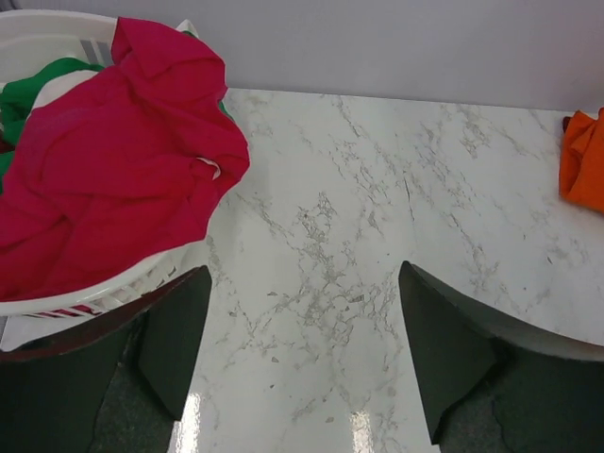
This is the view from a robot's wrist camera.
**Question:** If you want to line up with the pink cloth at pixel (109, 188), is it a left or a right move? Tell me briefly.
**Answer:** Left, I think.

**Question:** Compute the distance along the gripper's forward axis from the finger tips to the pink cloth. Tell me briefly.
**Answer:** Something like 8.3 in.

